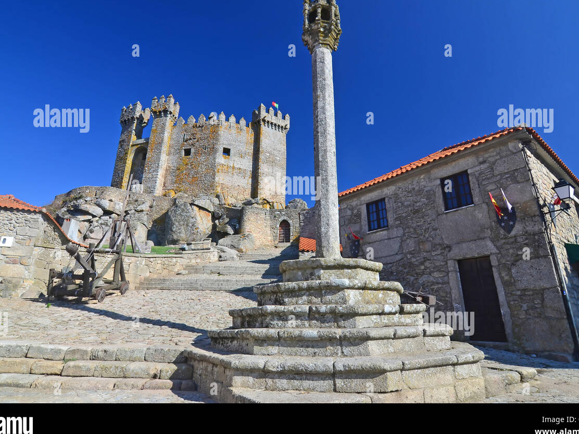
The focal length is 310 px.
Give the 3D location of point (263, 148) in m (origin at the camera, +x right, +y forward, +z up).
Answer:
(-2.89, 34.97, 7.73)

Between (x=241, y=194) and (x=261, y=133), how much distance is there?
292 inches

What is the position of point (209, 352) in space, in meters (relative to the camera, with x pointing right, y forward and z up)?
(-0.97, 3.84, -1.64)

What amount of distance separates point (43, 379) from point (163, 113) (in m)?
36.1

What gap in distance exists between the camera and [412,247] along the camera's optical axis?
30.0 feet

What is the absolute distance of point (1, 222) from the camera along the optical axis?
32.8 feet

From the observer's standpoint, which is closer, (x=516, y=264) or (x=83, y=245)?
(x=516, y=264)

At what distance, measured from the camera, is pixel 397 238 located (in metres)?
9.55

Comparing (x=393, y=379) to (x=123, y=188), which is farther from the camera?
(x=123, y=188)

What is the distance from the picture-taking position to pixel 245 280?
11.9 metres

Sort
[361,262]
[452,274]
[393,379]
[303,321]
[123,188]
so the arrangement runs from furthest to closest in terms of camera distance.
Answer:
[123,188]
[452,274]
[361,262]
[303,321]
[393,379]

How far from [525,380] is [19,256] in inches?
506

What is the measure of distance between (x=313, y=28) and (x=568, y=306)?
7.58 metres

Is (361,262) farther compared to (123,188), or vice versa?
(123,188)

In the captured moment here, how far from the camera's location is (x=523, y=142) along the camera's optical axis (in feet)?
25.1

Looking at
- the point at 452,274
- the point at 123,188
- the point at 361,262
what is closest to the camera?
the point at 361,262

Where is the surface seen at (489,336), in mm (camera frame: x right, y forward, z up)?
(4730, 7455, -2828)

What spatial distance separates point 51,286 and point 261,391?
9.38 m

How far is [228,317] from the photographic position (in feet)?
24.9

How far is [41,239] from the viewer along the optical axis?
1046 centimetres

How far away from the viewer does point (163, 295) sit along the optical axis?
33.9 feet

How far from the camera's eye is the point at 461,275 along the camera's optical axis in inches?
322
